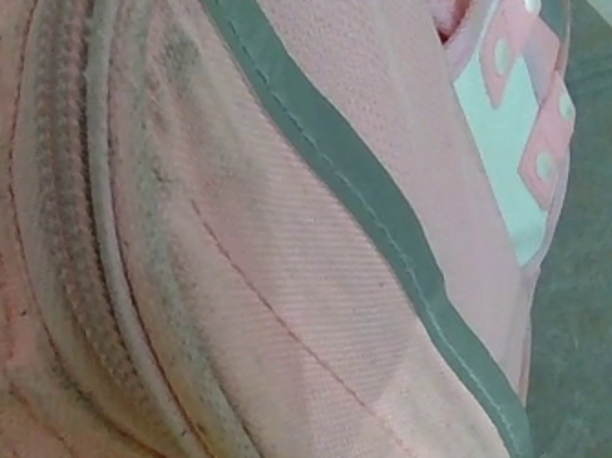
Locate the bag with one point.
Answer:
(302, 177)

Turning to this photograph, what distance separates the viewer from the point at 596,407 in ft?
1.808

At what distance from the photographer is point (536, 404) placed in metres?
0.477

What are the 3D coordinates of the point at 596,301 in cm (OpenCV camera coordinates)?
(23.3, 5.9, 58.6)

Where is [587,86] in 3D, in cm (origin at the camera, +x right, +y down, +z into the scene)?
(25.0, -12.6, 65.2)

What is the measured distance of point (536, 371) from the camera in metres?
0.485

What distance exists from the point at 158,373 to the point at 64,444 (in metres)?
0.019

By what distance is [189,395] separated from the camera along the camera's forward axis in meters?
0.077

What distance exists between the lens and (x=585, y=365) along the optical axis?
1.802ft

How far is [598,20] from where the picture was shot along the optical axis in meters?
0.705

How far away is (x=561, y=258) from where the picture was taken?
0.546 m

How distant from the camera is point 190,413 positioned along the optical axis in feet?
0.254
